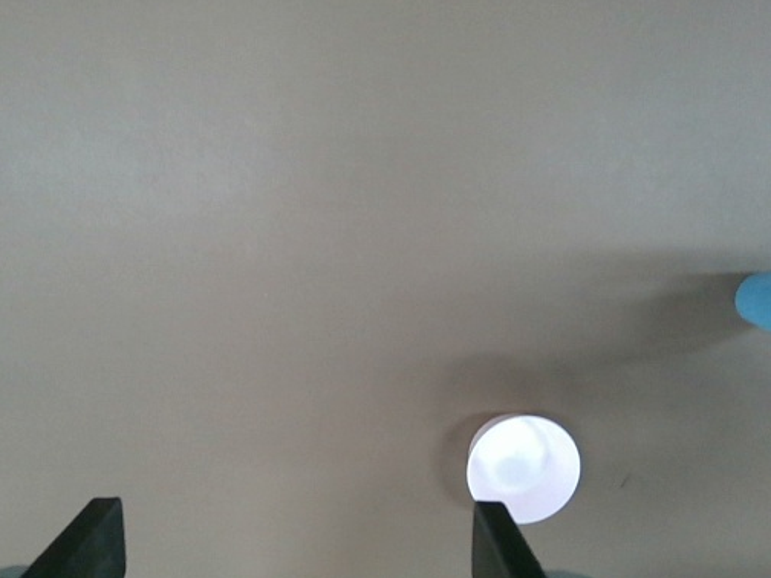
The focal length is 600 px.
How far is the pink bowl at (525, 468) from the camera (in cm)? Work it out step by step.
Real span: about 12.1 cm
Edges: (475, 439), (572, 493)
Apparent span = sqrt((572 - 475)^2 + (493 - 439)^2) = 111 px
Distance = focal length * real span / apparent span = 600 * 12.1 / 111 = 65.4 cm
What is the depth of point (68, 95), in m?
0.594
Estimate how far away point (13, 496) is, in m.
0.660
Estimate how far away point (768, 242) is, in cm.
61.4
